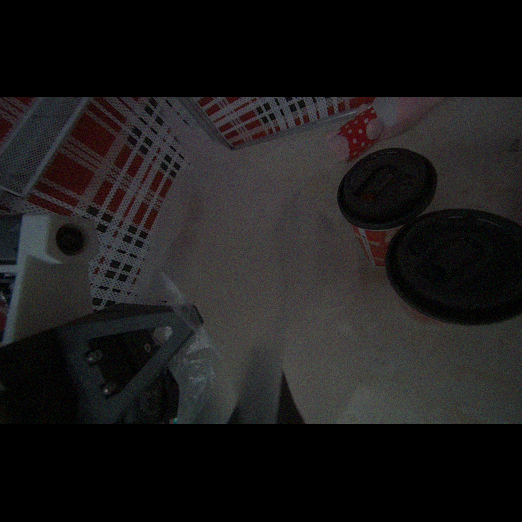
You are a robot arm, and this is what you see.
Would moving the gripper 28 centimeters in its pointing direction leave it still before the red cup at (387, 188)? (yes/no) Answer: no
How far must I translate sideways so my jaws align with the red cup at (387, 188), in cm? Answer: right by 12.2 centimeters
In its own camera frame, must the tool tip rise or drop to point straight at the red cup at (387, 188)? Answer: up
